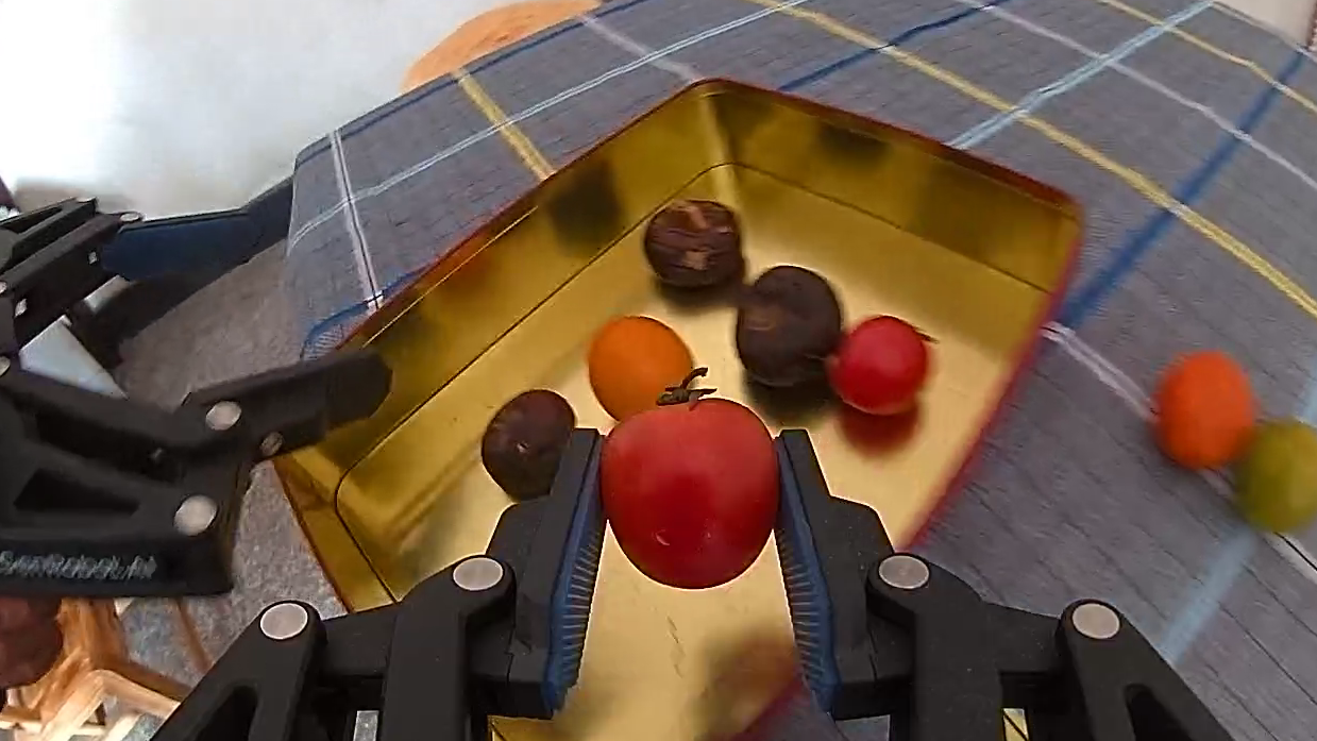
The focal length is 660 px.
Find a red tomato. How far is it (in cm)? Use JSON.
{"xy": [877, 367], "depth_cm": 19.1}
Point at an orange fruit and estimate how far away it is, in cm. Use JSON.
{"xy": [1201, 405], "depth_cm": 15.1}
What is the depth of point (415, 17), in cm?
143.4
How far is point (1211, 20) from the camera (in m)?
0.369
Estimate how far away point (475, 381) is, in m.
0.246
